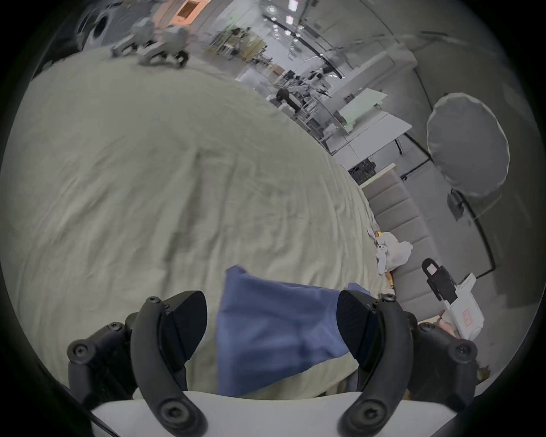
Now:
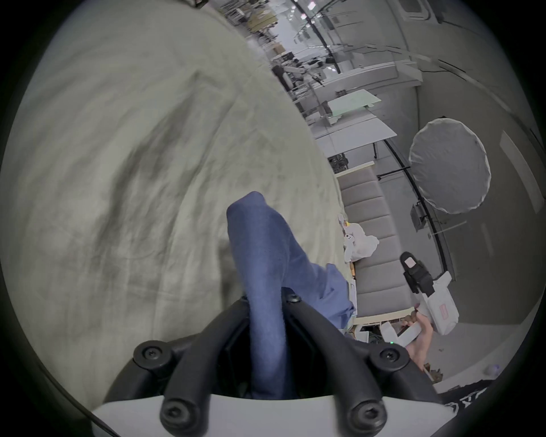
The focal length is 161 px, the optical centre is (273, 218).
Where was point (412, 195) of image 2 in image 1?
[445, 183]
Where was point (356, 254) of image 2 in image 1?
[391, 263]
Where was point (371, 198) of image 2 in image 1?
[399, 202]
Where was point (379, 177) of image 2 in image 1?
[404, 176]
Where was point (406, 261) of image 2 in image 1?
[428, 268]
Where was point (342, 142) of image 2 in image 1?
[363, 148]
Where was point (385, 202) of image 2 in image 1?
[414, 203]
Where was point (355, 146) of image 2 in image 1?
[377, 149]
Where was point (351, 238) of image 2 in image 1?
[384, 248]
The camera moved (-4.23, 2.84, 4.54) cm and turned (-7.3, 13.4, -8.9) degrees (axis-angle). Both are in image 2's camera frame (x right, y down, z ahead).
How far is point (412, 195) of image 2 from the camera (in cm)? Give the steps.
Same point in image 1: (445, 183)
Lens distortion: too large to triangulate
Estimated depth: about 546.3 cm
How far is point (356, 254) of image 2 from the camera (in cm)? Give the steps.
Same point in image 1: (391, 263)
Lens distortion: too large to triangulate
Estimated depth: about 84.3 cm
